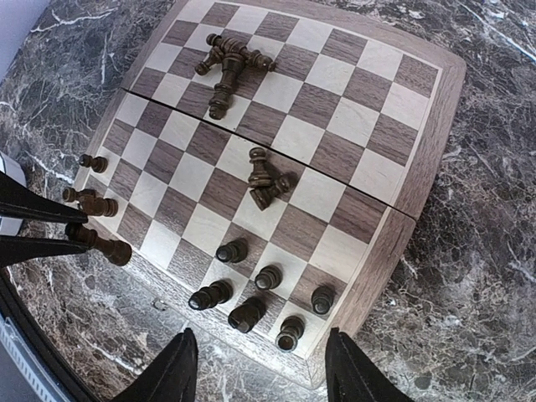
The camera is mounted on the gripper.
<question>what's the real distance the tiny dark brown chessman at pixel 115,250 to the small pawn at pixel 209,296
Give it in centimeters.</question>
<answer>6.5 cm</answer>
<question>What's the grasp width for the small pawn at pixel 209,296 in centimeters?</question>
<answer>1.3 cm</answer>
